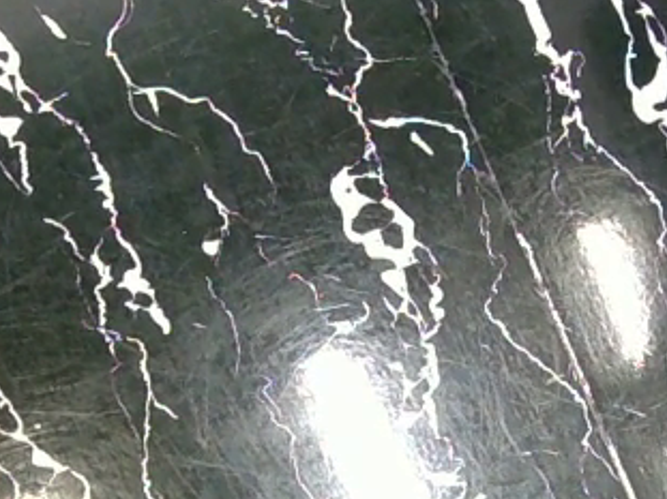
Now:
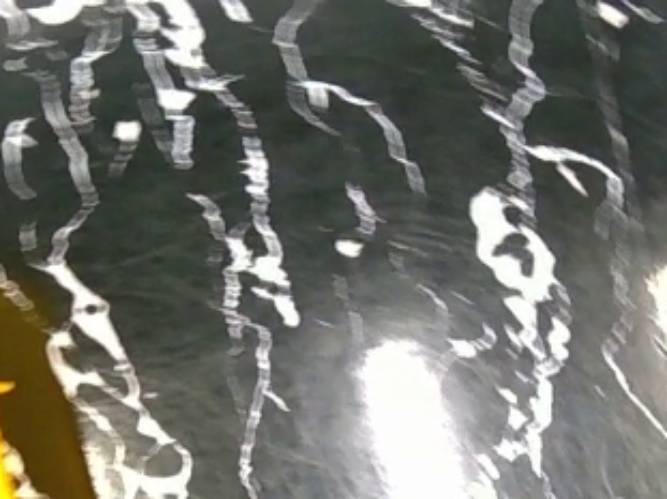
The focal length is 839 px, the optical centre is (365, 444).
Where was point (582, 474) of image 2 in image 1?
[482, 430]
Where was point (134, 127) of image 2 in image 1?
out of view
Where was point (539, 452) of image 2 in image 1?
[435, 415]
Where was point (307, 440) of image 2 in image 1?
[203, 443]
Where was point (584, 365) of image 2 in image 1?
[466, 324]
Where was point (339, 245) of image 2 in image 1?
[204, 245]
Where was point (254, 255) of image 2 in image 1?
[117, 269]
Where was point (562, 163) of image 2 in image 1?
[407, 128]
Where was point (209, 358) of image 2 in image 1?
[91, 379]
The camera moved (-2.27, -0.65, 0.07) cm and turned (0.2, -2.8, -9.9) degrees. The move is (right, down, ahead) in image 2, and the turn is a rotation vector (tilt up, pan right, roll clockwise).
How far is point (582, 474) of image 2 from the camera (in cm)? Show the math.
In image 1: (482, 430)
Lens distortion: small
Without the rotation = (482, 430) rotated by (-0.2, 2.8, 9.9) degrees = (524, 457)
Shift in x = 524 - 582 = -58 px
Pixels from centre = 524 - 365 = 159 px
Depth = (focal length * move right - pixels from centre * move ahead) / shift = (839 * (-2.27) - 159 * 0.07) / (-58) = (-1904.53 - 11.13) / (-58) = -1915.66 / (-58) = 33.0 cm
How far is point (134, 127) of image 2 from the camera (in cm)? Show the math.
In image 1: out of view, so can't triangulate
Estimated depth ≈ 30.2 cm
